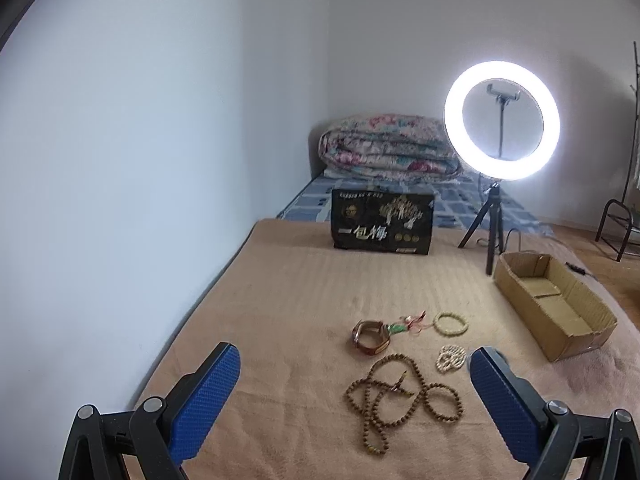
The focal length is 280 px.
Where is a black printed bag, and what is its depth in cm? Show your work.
Position in the image: (383, 222)
Opposite edges: (331, 218), (432, 224)
Size in pixels = √((432 − 331)² + (224 − 218)²) = 101 px
Real size ≈ 23.3 cm
Depth = focal length × real size ÷ size in pixels = 280 × 23.3 ÷ 101 = 64.6 cm
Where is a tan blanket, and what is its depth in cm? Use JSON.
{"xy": [284, 308], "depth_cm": 47.5}
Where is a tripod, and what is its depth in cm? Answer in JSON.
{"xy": [502, 128], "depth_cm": 47.6}
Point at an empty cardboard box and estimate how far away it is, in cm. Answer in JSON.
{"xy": [554, 303], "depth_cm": 46.5}
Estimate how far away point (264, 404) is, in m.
0.313
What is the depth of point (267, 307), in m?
0.476
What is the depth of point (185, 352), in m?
0.370
